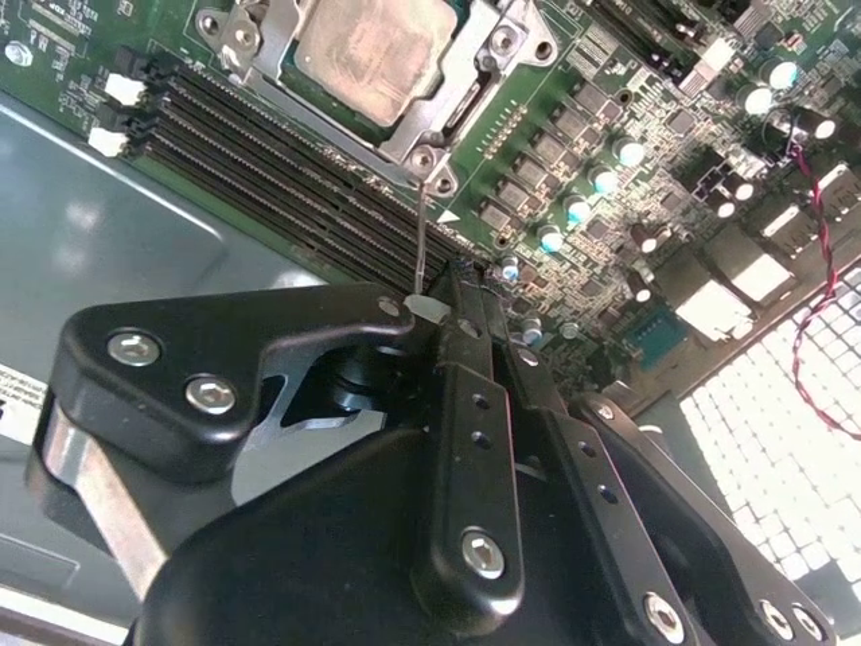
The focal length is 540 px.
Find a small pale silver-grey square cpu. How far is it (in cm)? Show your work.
Position in the image: (371, 50)
Endpoints: (305, 26), (438, 72)
Span in the image = sqrt((438 - 305)**2 + (72 - 26)**2) = 141 px
Actual span ~ 4.4 cm
Depth = focal length * actual span / span in the image = 540 * 4.4 / 141 = 16.9 cm
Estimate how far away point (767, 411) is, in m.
0.17
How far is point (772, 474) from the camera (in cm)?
15.8
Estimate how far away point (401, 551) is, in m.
0.07
